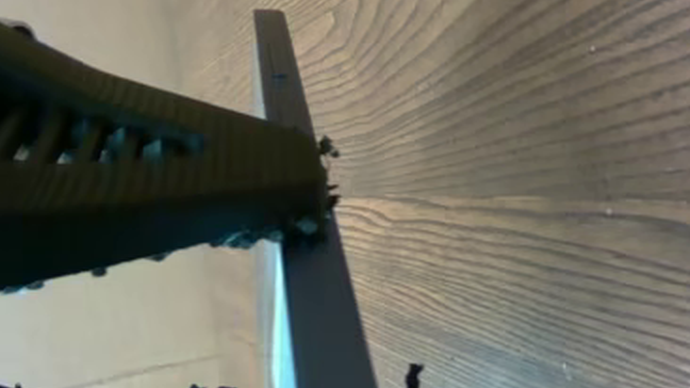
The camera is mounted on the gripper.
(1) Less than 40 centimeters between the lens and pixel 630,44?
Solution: Yes.
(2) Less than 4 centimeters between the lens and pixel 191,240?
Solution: No.
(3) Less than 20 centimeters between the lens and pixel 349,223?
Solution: No.
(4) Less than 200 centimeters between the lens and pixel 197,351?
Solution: Yes.
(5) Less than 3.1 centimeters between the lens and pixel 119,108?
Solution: No.
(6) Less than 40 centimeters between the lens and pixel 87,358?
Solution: No.
